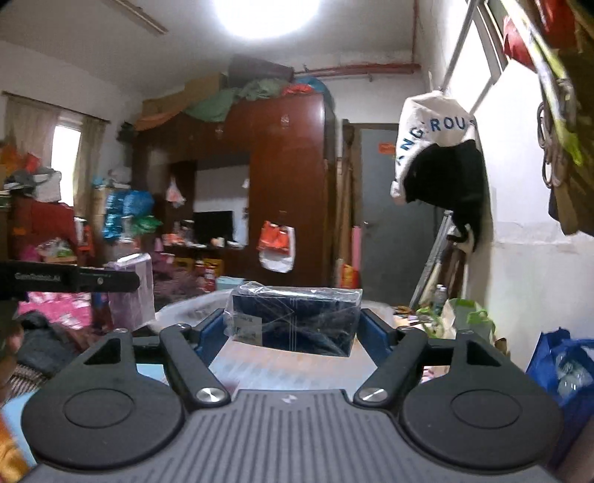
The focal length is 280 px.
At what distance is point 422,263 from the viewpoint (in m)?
2.535

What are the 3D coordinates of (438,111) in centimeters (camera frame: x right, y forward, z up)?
(75.1, 117.4, 70.6)

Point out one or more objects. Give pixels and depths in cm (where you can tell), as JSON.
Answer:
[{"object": "dark blue box", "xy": [297, 320], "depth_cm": 12.0}, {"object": "purple box", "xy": [132, 297]}, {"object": "brown wardrobe", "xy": [290, 178], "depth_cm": 256.9}, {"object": "grey door", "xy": [386, 208], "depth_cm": 261.5}, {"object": "blue bag", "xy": [561, 368]}]

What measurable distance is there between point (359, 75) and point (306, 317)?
3445 mm

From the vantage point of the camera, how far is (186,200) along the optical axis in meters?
3.357

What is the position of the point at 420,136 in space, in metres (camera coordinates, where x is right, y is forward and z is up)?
(0.610, 1.161, 0.536)

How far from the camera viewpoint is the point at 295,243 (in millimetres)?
2588

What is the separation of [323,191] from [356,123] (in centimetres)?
103.2

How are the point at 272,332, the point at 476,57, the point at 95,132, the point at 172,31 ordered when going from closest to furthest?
the point at 272,332, the point at 476,57, the point at 172,31, the point at 95,132

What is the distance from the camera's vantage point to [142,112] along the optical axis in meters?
3.193

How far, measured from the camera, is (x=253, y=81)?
2662 mm

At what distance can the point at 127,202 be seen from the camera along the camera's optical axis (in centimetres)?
284.6

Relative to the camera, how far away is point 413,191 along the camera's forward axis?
4.050 feet

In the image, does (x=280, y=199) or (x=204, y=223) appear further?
(x=204, y=223)

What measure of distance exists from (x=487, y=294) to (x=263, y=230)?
2033 mm

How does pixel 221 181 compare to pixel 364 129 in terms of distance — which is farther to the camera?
pixel 221 181

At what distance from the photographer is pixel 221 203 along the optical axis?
10.914 ft

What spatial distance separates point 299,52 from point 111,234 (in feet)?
10.375
